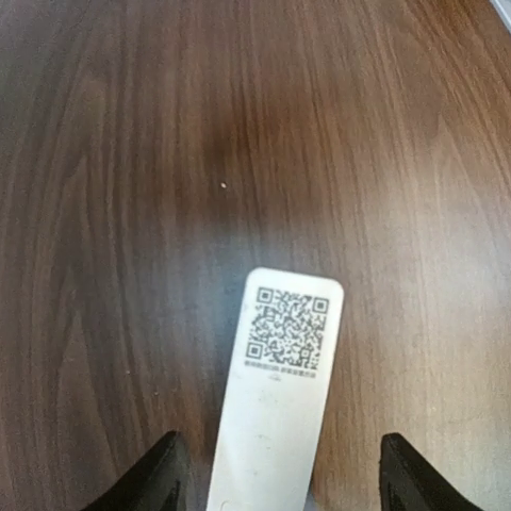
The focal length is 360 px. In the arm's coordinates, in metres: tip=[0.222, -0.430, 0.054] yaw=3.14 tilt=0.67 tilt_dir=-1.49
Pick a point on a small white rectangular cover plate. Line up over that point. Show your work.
Small white rectangular cover plate: at (287, 327)
Spot straight below the gripper: (287, 435)
Offset right in the image ≈ 0.001 m
Offset up in the image ≈ 0.038 m
Image right, in the arm's axes = (cos(yaw), sin(yaw)) = (cos(3.14), sin(3.14)) = (-1.000, 0.002)
Image up, in the arm's axes = (-sin(yaw), cos(yaw)) = (-0.002, -1.000)
Move = offset right × image right + offset up × image up = 0.001 × (-1.000, 0.002) + 0.038 × (-0.002, -1.000) = (-0.001, -0.038) m
Target = tip + move = (0.222, -0.430) + (-0.001, -0.038) = (0.221, -0.468) m
Length of the move = √((-0.001)² + (-0.038)²) = 0.038 m
Lined up before the move (within 0.02 m)? 0.038 ≥ 0.02, so no
